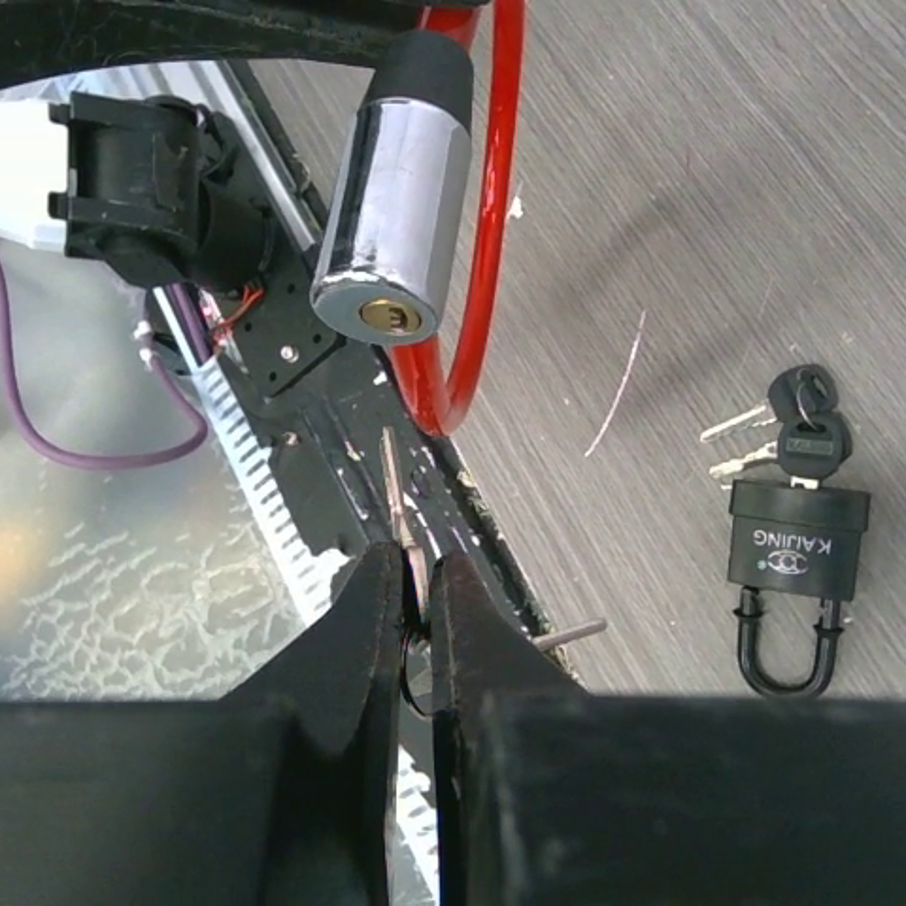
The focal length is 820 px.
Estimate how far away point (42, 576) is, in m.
0.619
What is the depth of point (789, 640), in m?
0.375
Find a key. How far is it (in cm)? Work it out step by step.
Location: (816, 442)
Edge pixels: (777, 463), (849, 436)
Size in pixels = √((849 − 777)² + (463 − 436)²) = 77 px
Physical size ≈ 3.2 cm
Distance = focal length × physical size ÷ size in pixels = 820 × 3.2 ÷ 77 = 34.1 cm
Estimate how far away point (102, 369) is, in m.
0.599
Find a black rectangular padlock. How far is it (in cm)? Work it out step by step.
Location: (799, 527)
Edge pixels: (791, 594), (801, 487)
Size in pixels = √((801 − 791)² + (594 − 487)²) = 107 px
Physical size ≈ 4.7 cm
Distance = focal length × physical size ÷ size in pixels = 820 × 4.7 ÷ 107 = 36.0 cm
